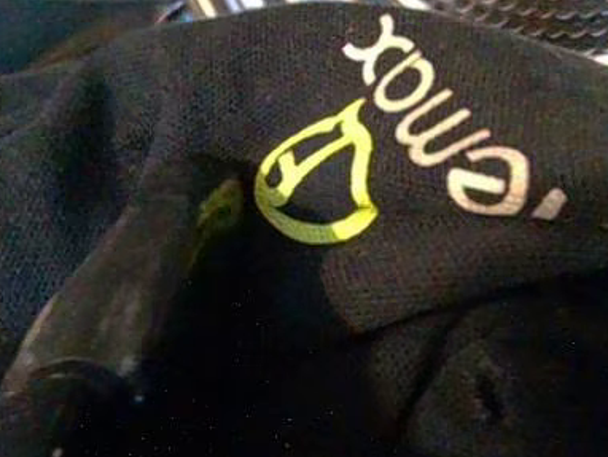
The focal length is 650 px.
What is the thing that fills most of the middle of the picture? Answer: It is a piece of dark, textured fabric with printing on it.
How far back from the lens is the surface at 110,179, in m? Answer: 0.101 m.
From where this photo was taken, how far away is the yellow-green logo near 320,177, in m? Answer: I'd estimate 0.090 m.
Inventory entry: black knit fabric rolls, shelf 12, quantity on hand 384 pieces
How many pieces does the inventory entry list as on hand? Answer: The entry lists 384 pieces on hand.
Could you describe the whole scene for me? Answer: A dark, woven-looking cloth fills most of the view, with soft folds and deep shadows toward the bottom. A bright yellow-green outline shape and some pale, tilted letters are printed on it. Along the top edge, a few shiny bits and a dark bumpy surface can be seen behind the cloth.
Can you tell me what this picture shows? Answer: It shows a close-up of dark fabric printed with a yellow-green outline design and pale lettering.
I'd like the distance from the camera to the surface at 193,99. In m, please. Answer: About 0.101 m.
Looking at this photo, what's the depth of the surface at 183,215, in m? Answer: 0.076 m from the camera.
